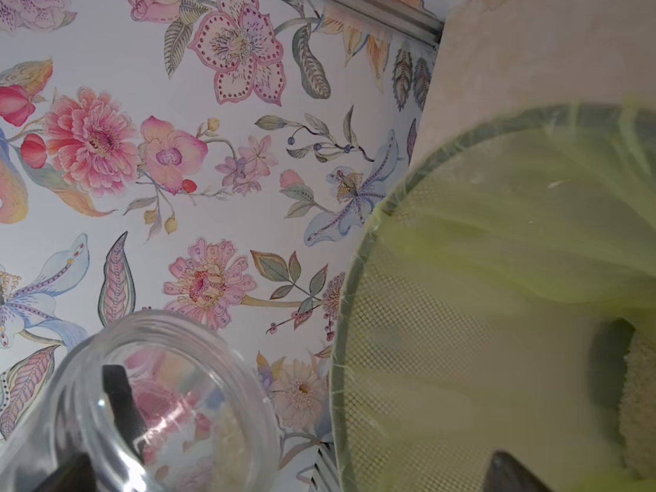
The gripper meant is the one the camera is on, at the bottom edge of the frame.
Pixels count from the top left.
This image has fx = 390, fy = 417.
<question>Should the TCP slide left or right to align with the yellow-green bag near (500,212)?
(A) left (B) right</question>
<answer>(B)</answer>
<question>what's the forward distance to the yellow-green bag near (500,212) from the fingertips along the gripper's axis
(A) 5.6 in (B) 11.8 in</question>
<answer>(A)</answer>
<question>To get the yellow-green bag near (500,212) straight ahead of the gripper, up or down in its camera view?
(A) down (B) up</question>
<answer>(B)</answer>
